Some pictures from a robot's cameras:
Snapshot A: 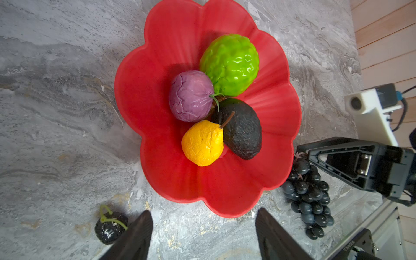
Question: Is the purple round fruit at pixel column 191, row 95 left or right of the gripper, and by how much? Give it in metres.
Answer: About 0.012m to the left, I think.

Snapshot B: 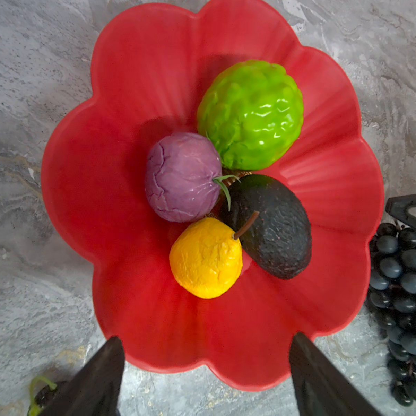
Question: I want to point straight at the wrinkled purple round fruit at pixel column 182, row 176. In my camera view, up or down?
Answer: Up in the wrist-cam view.

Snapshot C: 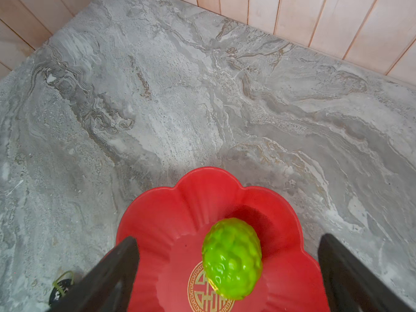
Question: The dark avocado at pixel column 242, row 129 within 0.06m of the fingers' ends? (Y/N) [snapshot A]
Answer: N.

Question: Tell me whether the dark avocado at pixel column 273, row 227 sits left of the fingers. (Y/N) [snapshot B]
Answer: N.

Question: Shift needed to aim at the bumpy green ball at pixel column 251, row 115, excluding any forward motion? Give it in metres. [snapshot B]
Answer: Go 0.030m to the right and 0.074m up.

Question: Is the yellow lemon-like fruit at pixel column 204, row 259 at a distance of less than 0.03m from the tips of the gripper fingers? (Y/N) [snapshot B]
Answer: N.

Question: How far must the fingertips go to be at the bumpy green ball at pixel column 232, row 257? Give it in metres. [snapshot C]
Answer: About 0.127m.

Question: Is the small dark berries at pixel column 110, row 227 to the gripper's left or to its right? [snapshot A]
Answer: I'm going with left.

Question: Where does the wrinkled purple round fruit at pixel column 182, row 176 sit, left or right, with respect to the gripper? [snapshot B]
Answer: That's left.

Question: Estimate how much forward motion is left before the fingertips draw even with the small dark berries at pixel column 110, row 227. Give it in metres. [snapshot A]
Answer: It's 0.033m.

